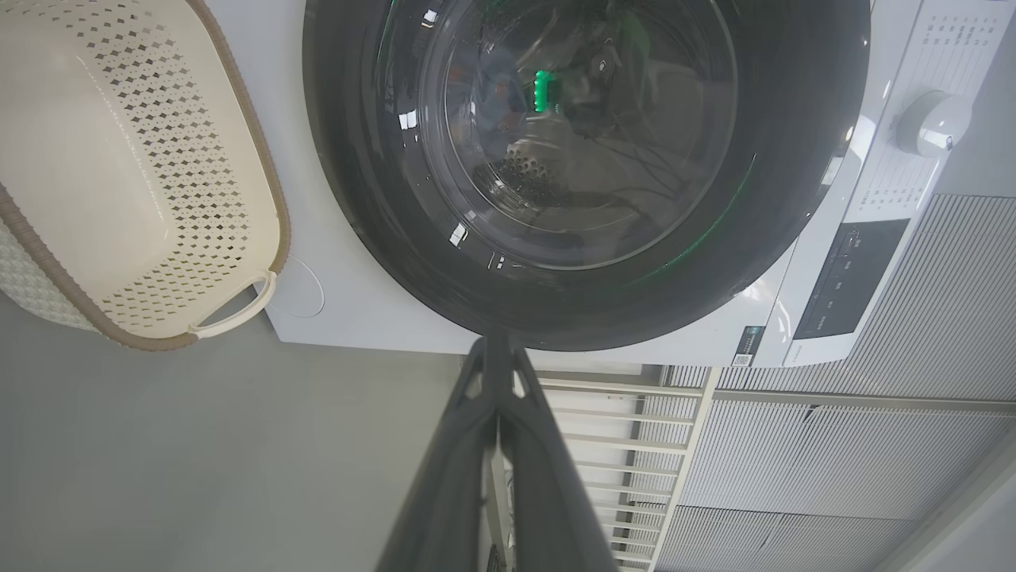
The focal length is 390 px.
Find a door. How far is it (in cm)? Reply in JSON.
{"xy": [366, 198], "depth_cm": 38.6}
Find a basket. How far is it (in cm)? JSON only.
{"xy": [238, 183], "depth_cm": 41.9}
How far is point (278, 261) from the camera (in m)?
0.43
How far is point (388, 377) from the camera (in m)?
0.94
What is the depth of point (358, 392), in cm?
81.8
